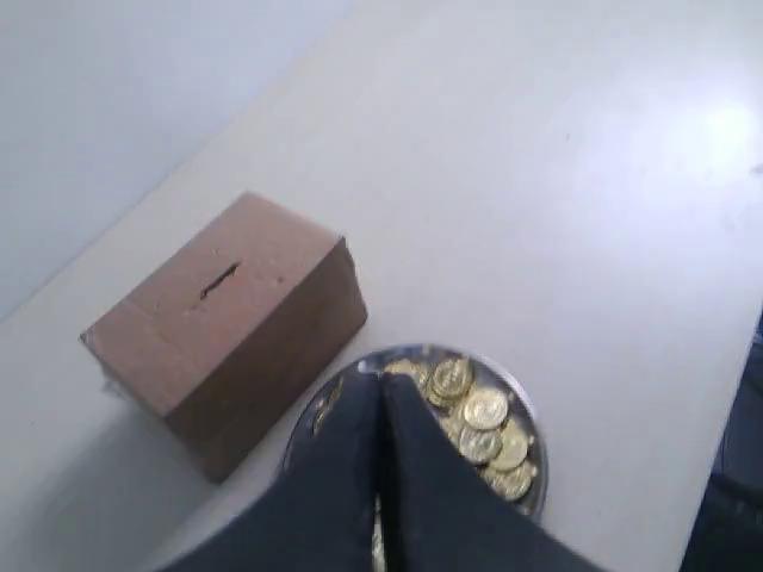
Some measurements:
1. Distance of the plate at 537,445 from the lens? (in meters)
0.44 meters
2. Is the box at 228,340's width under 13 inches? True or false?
true
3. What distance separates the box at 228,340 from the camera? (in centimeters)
44 centimeters
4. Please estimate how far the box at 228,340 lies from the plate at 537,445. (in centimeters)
24 centimeters
